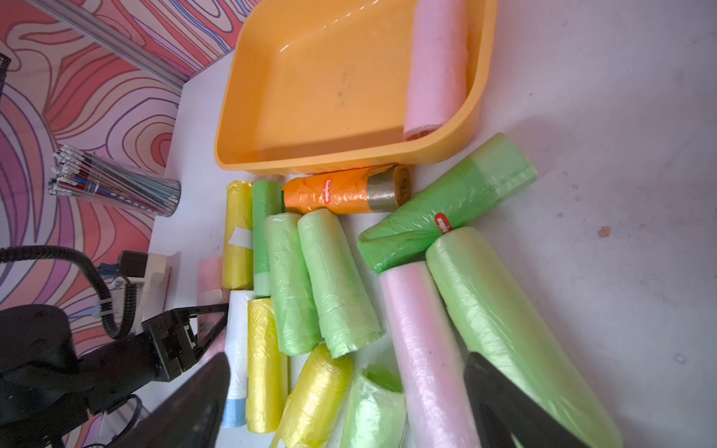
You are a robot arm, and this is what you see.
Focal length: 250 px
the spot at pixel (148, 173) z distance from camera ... 54cm
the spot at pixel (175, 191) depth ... 56cm
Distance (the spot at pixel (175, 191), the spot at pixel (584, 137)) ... 68cm
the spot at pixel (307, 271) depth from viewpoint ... 28cm
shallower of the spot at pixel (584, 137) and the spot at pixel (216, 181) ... The spot at pixel (584, 137)
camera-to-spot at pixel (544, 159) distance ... 21cm
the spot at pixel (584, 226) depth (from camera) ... 19cm
